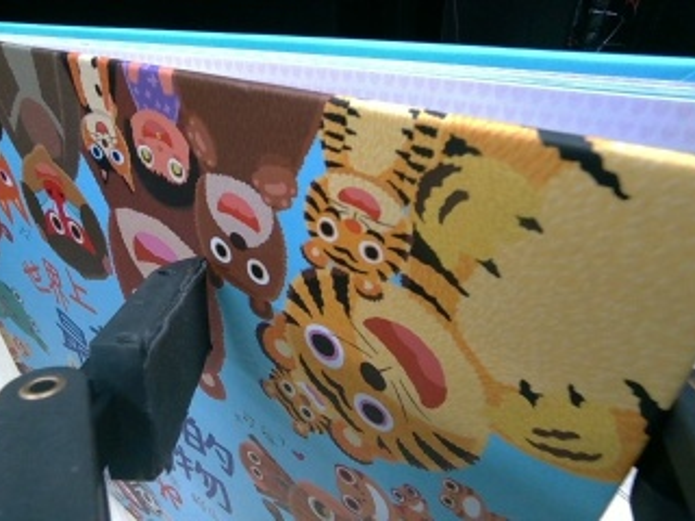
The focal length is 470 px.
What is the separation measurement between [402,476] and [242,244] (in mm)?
54

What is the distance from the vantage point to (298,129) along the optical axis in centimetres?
7.0

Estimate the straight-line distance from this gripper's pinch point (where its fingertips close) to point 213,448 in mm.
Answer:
75

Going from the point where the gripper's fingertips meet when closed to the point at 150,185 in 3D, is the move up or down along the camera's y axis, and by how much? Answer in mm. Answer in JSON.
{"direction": "up", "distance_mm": 23}

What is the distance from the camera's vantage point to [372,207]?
6.8 cm

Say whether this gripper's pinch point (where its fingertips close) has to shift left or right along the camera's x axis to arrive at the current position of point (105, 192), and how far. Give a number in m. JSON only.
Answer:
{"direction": "left", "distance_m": 0.060}

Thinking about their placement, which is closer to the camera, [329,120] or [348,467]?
[329,120]

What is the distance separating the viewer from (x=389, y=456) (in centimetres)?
9.1

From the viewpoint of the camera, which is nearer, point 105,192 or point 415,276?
point 415,276

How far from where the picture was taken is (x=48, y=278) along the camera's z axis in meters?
0.173

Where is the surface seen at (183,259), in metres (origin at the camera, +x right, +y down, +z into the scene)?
(-0.037, 0.000, 0.103)

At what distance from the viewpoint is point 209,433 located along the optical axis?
5.65 inches

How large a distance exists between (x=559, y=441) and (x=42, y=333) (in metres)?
0.220

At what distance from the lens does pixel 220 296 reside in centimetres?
10.0

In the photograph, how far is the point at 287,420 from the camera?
4.18 inches

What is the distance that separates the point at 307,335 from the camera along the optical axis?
90mm

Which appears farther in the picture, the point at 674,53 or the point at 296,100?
the point at 674,53

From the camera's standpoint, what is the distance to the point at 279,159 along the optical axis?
0.074m

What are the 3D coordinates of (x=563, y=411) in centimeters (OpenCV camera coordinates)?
(2.9, 2.0, 6.6)

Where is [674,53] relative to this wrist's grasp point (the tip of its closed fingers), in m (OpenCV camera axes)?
(1.126, -0.726, 1.618)

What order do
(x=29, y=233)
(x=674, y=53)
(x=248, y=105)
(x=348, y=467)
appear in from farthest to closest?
(x=674, y=53), (x=29, y=233), (x=348, y=467), (x=248, y=105)

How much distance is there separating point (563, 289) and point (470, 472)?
1.60 inches

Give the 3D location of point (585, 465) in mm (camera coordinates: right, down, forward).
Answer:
(33, 29, 69)

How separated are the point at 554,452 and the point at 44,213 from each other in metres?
0.160

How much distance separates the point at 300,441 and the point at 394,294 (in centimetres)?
5.3

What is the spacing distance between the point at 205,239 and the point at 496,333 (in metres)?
0.059

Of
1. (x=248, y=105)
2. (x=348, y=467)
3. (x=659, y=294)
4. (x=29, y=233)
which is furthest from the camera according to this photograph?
(x=29, y=233)
